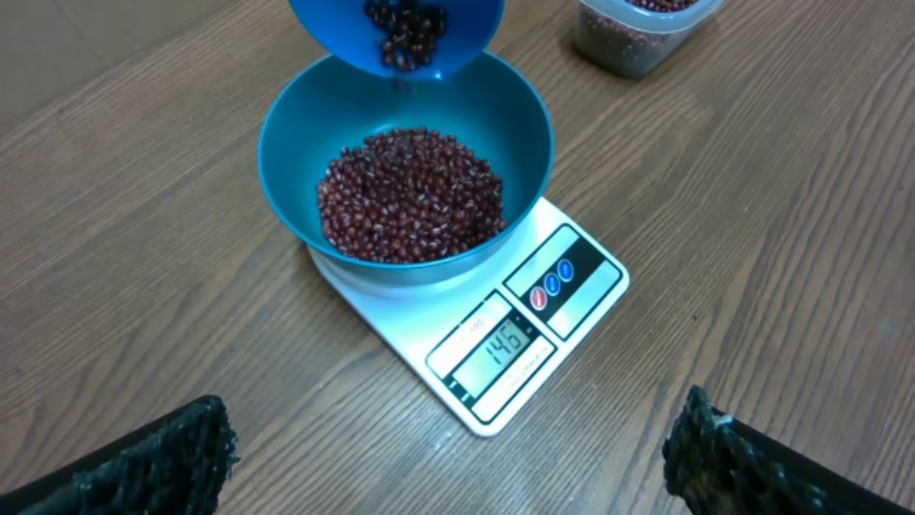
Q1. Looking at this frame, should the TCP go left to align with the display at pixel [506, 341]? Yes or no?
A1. no

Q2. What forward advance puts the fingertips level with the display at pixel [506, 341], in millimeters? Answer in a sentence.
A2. The forward offset of the display at pixel [506, 341] from the gripper's fingertips along the gripper's axis is 174 mm.

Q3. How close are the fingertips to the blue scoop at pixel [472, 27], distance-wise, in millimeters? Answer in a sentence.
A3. Distance from the claw tips to the blue scoop at pixel [472, 27] is estimated at 180 mm.

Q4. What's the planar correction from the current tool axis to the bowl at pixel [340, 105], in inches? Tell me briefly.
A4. It's 3 in left and 1 in up.

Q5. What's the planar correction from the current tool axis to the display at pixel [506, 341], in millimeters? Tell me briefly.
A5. You'd move 31 mm right and 106 mm down.

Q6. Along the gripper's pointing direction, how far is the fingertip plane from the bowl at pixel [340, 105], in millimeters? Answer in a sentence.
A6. The forward distance from the fingertips along the gripper's axis to the bowl at pixel [340, 105] is 257 mm.

